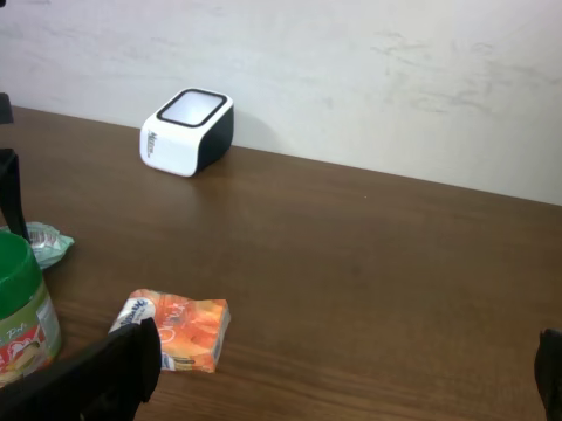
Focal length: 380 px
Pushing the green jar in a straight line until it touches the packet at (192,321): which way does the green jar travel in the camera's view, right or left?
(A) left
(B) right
(B) right
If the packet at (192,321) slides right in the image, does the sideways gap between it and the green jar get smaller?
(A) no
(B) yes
(A) no
